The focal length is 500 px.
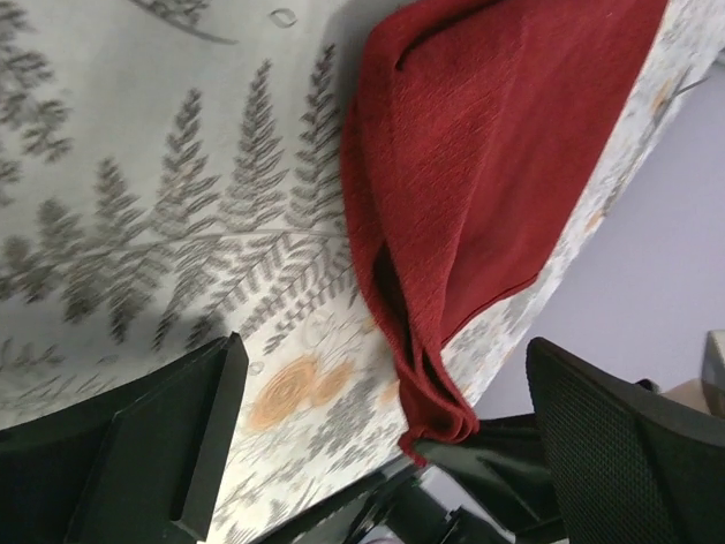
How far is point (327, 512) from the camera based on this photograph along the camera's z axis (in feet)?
1.333

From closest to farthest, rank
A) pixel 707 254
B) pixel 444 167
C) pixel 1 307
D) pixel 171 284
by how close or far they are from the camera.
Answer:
pixel 1 307, pixel 171 284, pixel 444 167, pixel 707 254

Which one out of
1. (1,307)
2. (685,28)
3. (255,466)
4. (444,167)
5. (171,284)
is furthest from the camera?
(685,28)

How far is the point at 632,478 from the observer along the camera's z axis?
80 millimetres

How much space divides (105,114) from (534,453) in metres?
0.240

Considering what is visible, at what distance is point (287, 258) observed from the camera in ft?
0.507

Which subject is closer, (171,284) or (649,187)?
(171,284)

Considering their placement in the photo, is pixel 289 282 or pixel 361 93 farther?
pixel 289 282

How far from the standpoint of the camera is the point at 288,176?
0.133 metres

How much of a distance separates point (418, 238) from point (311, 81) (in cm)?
5.6

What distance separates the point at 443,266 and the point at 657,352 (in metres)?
0.742

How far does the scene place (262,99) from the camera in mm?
112

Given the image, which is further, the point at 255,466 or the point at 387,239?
the point at 255,466

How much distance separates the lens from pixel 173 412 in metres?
0.102

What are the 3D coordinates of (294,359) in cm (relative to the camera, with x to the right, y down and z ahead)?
(-2.7, 3.4, 19.7)

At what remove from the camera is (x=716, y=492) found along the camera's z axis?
58 millimetres

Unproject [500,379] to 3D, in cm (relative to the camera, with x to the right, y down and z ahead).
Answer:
(24.1, 18.8, 85.0)

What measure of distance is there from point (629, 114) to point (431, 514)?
0.465m

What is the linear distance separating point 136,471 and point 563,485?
0.091m

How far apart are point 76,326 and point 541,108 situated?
207 millimetres

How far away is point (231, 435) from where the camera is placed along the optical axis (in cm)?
13.8

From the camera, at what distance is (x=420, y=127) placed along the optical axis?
0.436 ft

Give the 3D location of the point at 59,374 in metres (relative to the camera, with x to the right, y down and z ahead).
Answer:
(-0.067, 0.023, 0.112)
